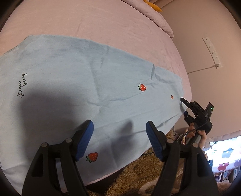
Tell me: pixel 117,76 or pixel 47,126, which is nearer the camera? Pixel 47,126 is in front.
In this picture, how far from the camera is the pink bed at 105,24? 6.2 inches or so.
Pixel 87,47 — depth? I'd estimate 4.5 inches.
